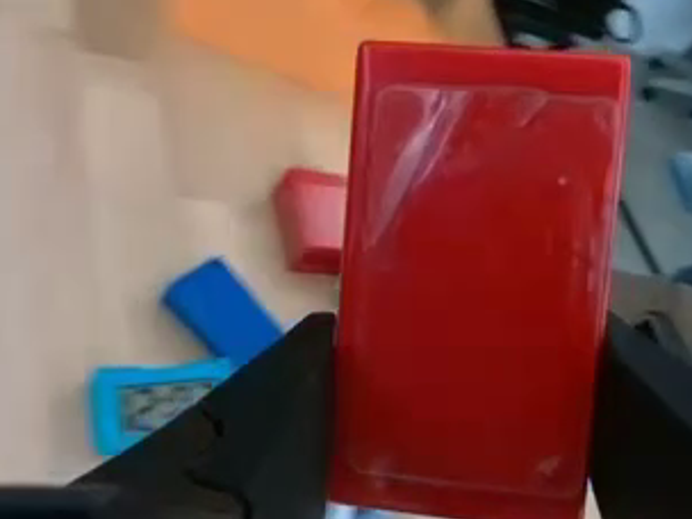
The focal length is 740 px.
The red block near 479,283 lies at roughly 94 mm from the camera.
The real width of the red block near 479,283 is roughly 35 mm.
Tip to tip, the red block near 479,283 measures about 60 mm.
